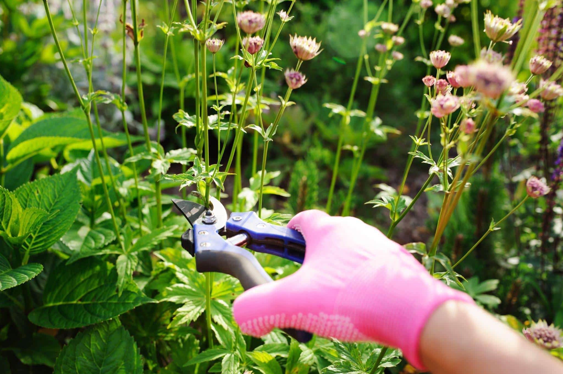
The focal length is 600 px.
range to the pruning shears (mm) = 479
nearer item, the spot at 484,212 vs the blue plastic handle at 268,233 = blue plastic handle at 268,233
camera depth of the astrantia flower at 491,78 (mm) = 342
